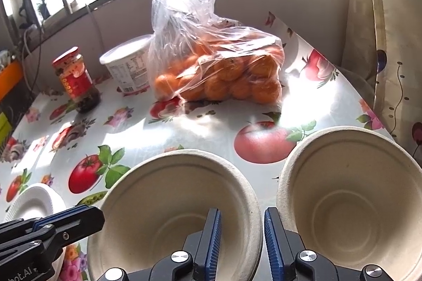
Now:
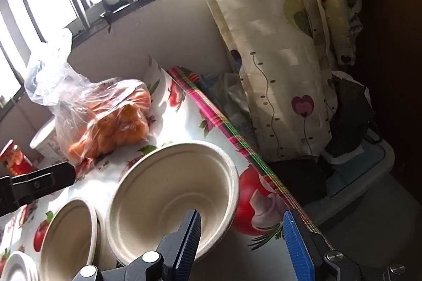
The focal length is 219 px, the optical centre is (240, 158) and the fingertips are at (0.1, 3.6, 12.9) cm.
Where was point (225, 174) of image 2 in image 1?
out of view
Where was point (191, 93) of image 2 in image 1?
[341, 75]
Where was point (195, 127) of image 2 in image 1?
[350, 117]
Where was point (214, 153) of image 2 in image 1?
[414, 169]
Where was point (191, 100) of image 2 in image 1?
[346, 84]
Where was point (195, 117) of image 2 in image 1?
[351, 105]
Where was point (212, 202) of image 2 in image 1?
[382, 221]
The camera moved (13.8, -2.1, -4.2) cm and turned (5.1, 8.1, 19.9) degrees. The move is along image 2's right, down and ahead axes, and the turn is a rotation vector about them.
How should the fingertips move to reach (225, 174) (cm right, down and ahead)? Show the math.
In image 1: out of view, so can't triangulate
Depth by eye ≈ 18.2 cm
Right of the camera = (x − centre x) × depth ÷ focal length = (225 − 240) × 18.2 ÷ 219 = -1.2 cm
Down from the camera = (y − centre y) × depth ÷ focal length = (174 − 158) × 18.2 ÷ 219 = 1.3 cm
Offset = (right, down, depth) − fingertips = (-1.2, 1.3, 18.2) − (0.1, 3.6, 12.9) = (-1.3, -2.3, 5.3) cm
Between the fingers? no
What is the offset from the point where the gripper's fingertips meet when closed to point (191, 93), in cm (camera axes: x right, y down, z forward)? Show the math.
In image 1: (341, 75)
Lens distortion: too large to triangulate
Depth by eye ≈ 33.5 cm
Right of the camera ≈ -7.8 cm
Down from the camera ≈ -10.6 cm
Offset = (right, down, depth) − fingertips = (-7.8, -10.6, 33.5) − (0.1, 3.6, 12.9) = (-7.9, -14.2, 20.6) cm
Between the fingers? no
